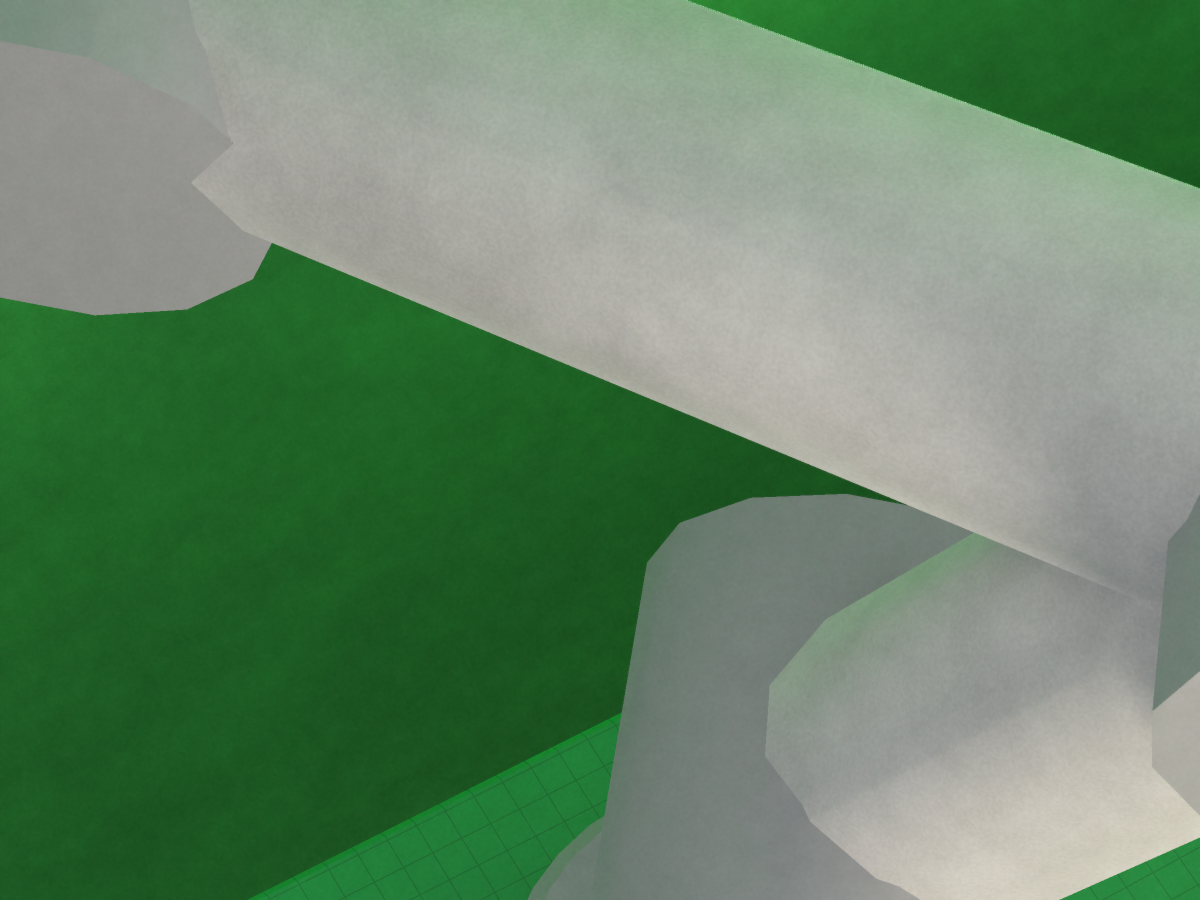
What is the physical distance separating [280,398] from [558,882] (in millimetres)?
312

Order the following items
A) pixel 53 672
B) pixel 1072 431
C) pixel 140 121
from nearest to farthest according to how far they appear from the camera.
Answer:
pixel 1072 431, pixel 140 121, pixel 53 672

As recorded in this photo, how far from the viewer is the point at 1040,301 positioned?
2.131 ft

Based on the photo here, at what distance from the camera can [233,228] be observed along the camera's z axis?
739mm

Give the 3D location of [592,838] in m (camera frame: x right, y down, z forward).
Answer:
(-0.002, 0.092, 0.915)

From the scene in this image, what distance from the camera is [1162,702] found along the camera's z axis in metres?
0.628

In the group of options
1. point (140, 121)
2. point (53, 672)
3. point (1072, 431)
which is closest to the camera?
point (1072, 431)

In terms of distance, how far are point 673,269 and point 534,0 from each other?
0.194ft

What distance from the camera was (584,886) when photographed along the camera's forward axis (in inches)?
35.79

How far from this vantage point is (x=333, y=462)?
1.241m

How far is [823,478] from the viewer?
4.876 ft

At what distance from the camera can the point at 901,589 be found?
745 mm

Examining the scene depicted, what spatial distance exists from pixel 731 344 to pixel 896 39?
0.550m

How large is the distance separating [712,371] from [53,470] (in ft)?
1.627

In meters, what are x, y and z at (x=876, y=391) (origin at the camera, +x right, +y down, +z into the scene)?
(0.047, -0.010, 0.663)

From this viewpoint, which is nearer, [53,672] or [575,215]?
[575,215]

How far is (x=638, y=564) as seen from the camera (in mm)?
1456

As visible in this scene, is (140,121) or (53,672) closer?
(140,121)

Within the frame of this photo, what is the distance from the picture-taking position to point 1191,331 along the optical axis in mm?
640

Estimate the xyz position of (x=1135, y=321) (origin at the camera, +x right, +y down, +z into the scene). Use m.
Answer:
(0.089, -0.021, 0.644)

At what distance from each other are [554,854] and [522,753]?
608 mm
